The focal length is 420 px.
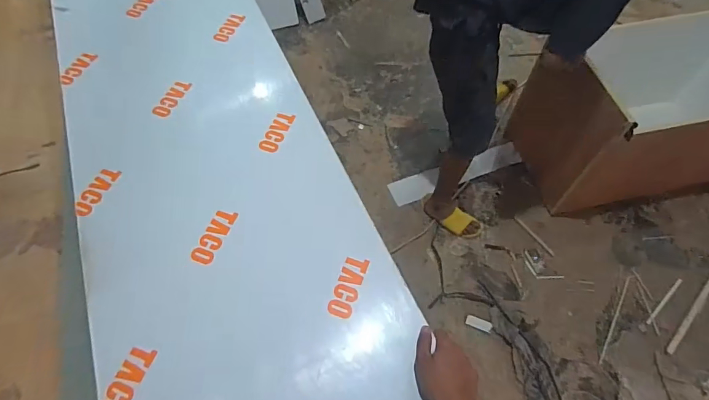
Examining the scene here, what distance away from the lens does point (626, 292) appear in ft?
5.152

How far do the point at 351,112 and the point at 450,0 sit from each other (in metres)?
0.850

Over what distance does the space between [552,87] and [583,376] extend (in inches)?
40.57

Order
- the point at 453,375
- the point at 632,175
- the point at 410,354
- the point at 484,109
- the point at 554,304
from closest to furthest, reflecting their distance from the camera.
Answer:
the point at 453,375, the point at 410,354, the point at 484,109, the point at 554,304, the point at 632,175

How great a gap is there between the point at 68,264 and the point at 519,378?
1.347m

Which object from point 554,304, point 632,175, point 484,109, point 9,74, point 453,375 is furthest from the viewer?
point 632,175

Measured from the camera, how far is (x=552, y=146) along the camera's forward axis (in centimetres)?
164.8

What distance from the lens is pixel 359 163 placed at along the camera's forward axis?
1.839 metres

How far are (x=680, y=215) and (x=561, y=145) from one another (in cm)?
63.4

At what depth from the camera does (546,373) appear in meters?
1.408

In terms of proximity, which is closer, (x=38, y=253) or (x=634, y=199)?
(x=38, y=253)

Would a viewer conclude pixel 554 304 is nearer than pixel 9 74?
No

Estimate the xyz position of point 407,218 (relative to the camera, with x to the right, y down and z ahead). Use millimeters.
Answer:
(218, 76, 1695)

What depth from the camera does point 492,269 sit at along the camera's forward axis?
1604 millimetres

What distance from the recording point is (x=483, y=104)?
1.327 m

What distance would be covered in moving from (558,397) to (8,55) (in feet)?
6.228

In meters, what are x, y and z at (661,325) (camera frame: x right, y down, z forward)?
(1.127, 0.457, 1.516)

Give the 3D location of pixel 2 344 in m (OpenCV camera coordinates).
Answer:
(-0.574, 0.235, 0.688)

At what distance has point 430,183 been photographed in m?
1.737

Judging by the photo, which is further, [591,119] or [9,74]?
[591,119]

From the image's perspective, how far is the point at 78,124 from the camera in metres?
0.895

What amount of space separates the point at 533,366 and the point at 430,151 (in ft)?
3.057

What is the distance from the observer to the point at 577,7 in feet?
3.479
